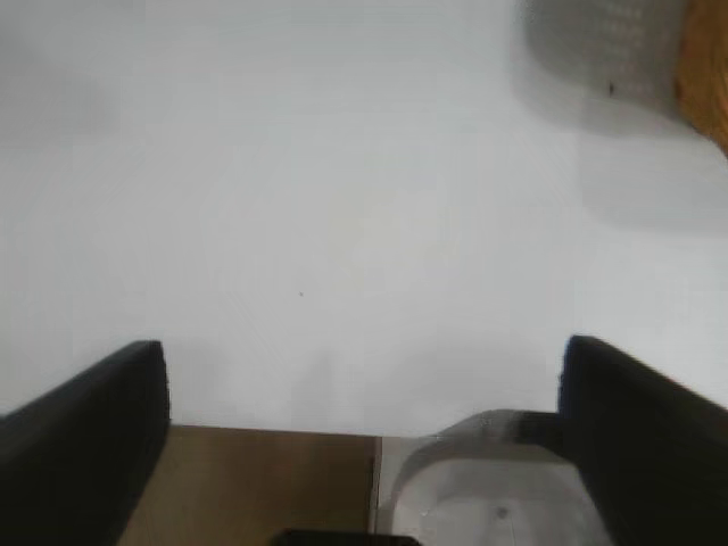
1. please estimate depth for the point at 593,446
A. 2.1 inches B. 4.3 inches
B
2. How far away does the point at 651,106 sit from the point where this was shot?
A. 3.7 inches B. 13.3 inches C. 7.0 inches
B
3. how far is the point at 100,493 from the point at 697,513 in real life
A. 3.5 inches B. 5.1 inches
A
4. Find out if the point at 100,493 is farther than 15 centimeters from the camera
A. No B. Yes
A
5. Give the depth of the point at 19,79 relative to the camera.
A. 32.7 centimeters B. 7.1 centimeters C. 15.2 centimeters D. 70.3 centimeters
A
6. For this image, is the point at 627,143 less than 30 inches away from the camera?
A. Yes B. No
A
